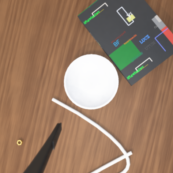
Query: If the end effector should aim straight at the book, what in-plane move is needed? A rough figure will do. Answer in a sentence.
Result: Move 31 mm to the right and 47 mm up to align with the book.
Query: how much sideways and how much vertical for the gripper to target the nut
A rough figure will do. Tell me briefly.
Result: Jog 198 mm to the left and 167 mm down.
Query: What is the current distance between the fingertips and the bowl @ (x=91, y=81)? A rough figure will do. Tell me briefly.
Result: Around 245 mm, I'd say.
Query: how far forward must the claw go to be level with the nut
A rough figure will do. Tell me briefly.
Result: The nut: 198 mm.
